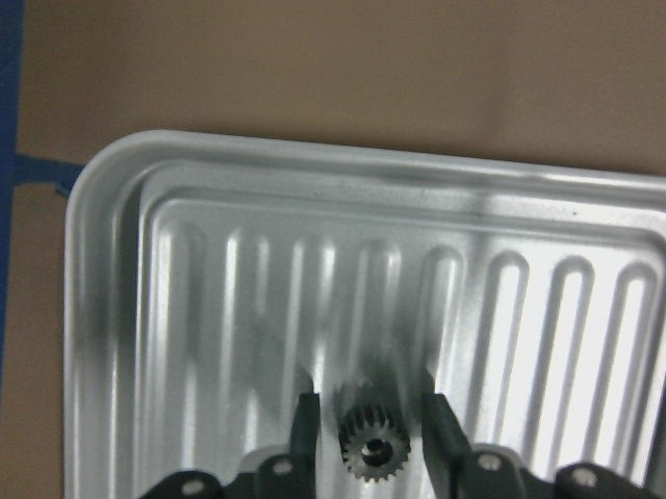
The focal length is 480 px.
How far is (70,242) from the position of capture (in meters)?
0.136

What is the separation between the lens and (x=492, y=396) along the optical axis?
0.159m

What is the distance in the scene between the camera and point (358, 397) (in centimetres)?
15.8

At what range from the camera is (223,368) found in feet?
0.512

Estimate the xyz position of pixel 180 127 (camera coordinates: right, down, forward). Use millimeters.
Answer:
(-47, -37, 146)

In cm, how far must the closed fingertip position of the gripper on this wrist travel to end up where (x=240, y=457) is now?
4.5

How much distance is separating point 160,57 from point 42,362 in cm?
10.5

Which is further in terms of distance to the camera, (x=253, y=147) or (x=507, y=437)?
(x=507, y=437)

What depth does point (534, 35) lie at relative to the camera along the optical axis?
14.2 cm

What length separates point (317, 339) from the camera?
0.155m

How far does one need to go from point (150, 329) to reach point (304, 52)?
97mm

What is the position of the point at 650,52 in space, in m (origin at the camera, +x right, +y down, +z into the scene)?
(0.094, -0.059, 0.143)

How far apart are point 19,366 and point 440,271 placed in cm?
14.0

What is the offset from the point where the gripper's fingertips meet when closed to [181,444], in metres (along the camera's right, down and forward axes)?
(-0.063, 0.007, 0.000)

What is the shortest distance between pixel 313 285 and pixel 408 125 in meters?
0.057

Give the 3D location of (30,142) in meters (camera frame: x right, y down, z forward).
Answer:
(-0.092, -0.032, 0.146)

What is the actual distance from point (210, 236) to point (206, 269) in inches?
0.42

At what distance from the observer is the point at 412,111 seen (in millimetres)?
145

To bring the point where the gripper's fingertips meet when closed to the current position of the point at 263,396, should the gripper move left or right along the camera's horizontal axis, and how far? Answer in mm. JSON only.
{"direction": "left", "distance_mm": 35}

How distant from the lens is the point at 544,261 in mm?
151

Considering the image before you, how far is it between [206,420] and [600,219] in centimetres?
14.1

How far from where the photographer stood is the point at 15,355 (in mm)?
157
